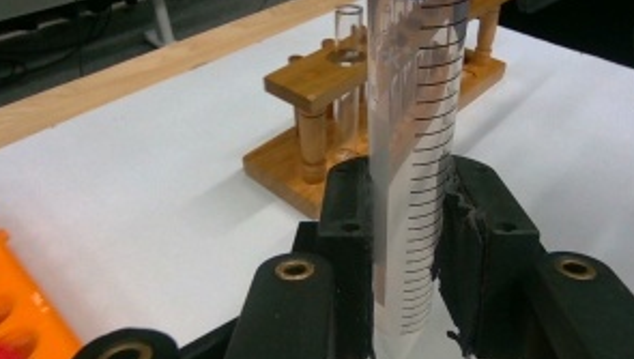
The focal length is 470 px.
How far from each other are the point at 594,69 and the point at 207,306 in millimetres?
401

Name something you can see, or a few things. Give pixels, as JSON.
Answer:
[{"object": "clear tube", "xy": [413, 138]}]

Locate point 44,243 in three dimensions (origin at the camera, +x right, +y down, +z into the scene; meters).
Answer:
(-0.155, 0.037, 0.281)

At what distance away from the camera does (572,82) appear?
40.1 cm

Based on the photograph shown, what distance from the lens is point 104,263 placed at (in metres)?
0.269

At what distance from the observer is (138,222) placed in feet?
0.956

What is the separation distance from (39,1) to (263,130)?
1.495m

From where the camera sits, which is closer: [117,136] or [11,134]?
[117,136]

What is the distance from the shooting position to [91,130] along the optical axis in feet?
1.198

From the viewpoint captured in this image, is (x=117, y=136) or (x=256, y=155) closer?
(x=256, y=155)

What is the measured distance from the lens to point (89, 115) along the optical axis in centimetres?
38.2

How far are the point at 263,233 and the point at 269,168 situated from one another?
0.044m

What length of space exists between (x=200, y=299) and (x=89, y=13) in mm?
2145

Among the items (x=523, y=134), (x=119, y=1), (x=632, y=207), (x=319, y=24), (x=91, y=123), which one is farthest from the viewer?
(x=119, y=1)

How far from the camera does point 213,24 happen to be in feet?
6.571

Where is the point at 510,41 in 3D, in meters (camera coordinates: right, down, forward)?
(0.201, -0.143, 0.465)

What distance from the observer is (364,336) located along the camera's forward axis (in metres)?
0.083

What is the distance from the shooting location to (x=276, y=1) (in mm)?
2181
